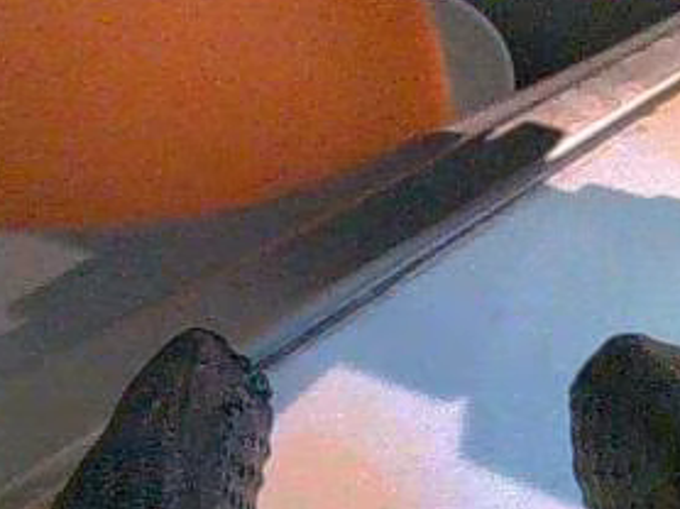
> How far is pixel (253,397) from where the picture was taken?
9.8 cm
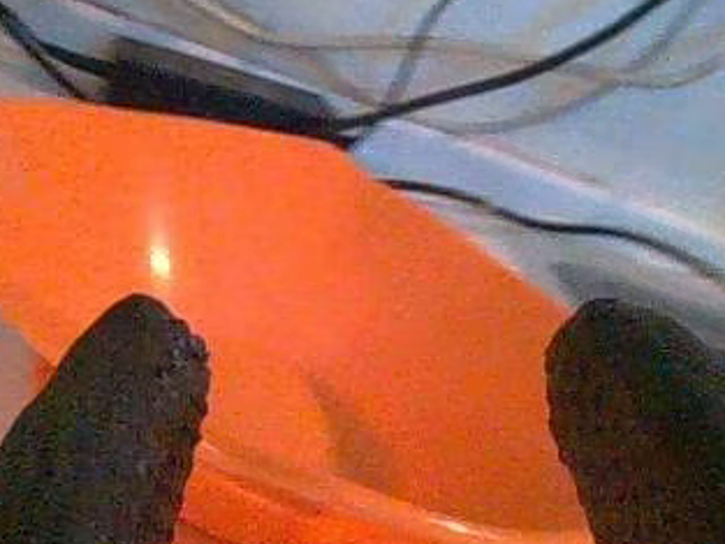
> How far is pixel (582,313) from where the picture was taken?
10.1 cm
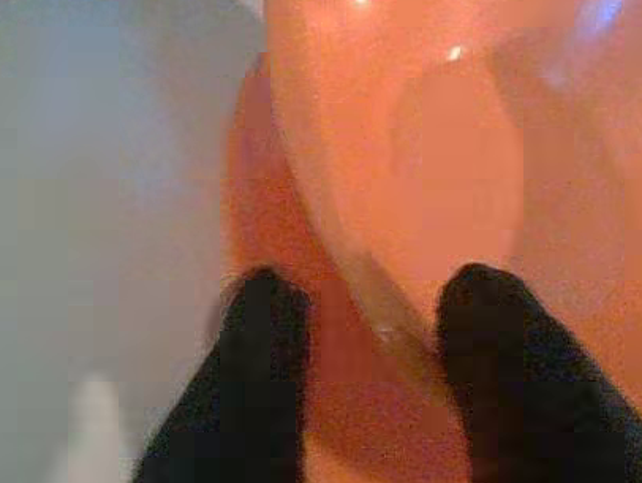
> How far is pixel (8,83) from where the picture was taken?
15.0 cm
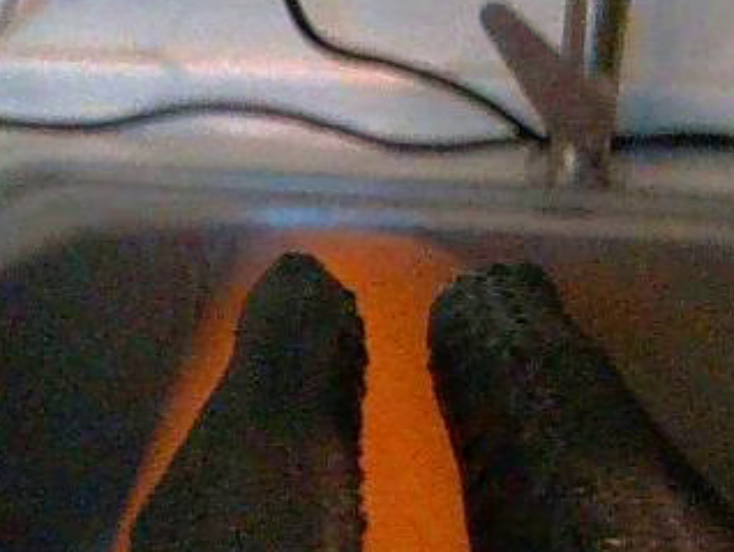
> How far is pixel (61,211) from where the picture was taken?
38.0 cm
